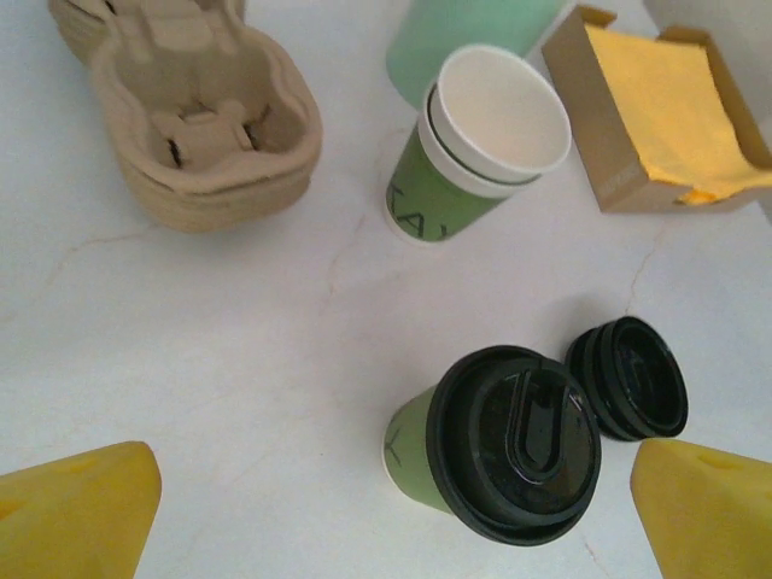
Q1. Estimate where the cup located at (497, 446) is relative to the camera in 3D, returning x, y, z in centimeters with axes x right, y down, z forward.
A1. (4.7, 6.7, 20.1)

